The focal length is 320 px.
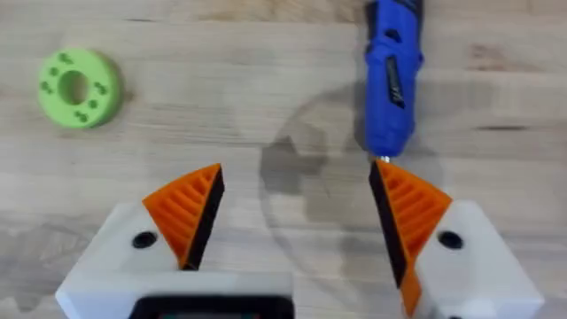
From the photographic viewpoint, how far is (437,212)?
0.169 meters

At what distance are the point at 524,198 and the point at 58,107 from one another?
515 millimetres

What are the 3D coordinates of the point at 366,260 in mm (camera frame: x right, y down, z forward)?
(88, 119, 363)

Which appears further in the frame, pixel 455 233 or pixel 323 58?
pixel 323 58

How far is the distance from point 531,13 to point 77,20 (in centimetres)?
48.8

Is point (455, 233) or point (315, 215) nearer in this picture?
point (455, 233)

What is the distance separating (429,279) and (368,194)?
0.739 ft

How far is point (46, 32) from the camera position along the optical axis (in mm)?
377

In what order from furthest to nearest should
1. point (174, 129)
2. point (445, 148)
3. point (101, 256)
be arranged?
1. point (174, 129)
2. point (445, 148)
3. point (101, 256)

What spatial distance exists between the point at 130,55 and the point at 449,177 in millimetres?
378

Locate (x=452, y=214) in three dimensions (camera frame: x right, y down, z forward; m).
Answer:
(0.083, 0.030, 0.163)

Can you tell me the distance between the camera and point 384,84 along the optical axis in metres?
0.303

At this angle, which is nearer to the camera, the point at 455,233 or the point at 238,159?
the point at 455,233

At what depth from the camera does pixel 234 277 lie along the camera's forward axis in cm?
11.6

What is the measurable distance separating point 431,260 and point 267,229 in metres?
0.248

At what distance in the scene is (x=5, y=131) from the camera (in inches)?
15.49

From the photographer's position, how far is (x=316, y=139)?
1.166 ft

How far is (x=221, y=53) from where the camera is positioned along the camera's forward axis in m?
0.358

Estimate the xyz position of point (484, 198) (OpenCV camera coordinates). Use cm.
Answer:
(20.9, 4.6, 34.4)

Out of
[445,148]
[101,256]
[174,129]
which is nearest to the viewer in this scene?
[101,256]

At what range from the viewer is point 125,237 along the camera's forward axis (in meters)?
0.149

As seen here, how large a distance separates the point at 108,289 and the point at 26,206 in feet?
1.253

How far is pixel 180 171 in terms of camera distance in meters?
0.375
